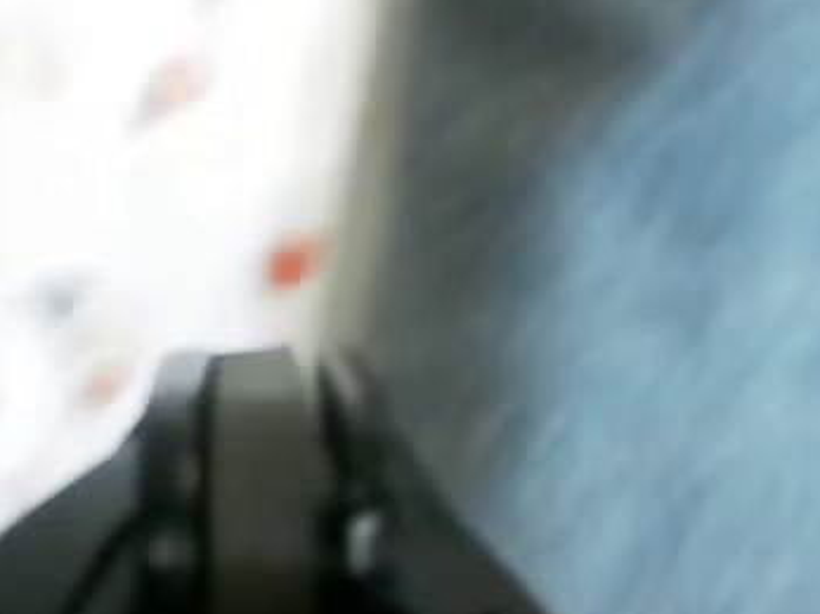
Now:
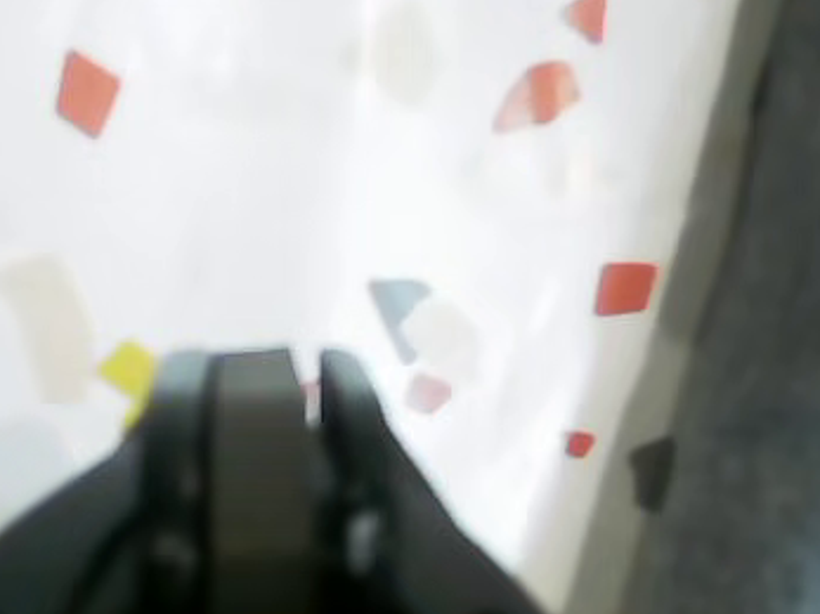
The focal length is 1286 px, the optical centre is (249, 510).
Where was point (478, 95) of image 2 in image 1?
[115, 89]
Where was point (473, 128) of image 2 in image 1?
[115, 122]
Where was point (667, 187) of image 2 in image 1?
[317, 161]
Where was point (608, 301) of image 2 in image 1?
[272, 279]
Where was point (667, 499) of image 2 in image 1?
hidden
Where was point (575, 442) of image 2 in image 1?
hidden
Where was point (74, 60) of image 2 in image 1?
out of view
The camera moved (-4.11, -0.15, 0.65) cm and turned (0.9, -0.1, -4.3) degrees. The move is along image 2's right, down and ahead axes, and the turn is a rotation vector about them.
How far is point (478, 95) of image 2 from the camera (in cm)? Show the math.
In image 1: (115, 89)
Lens distortion: small
Without the rotation = (115, 89) rotated by (-0.9, 0.1, 4.3) degrees = (149, 103)
Shift in x = 149 − 478 = -329 px
Pixels from centre = 149 − 249 = -100 px
Depth = (focal length × move right − pixels from centre × move ahead) / shift = (1286 × (-4.11) − (-100) × 0.65) / (-329) = (-5285.46 − (-65)) / (-329) = -5220.46 / (-329) = 15.9 cm
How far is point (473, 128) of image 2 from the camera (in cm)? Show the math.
In image 1: (115, 122)
Lens distortion: small
Without the rotation = (115, 122) rotated by (-0.9, 0.1, 4.3) degrees = (146, 135)
Shift in x = 146 − 473 = -327 px
Pixels from centre = 146 − 249 = -103 px
Depth = (focal length × move right − pixels from centre × move ahead) / shift = (1286 × (-4.11) − (-103) × 0.65) / (-327) = (-5285.46 − (-66.95)) / (-327) = -5218.51 / (-327) = 16.0 cm
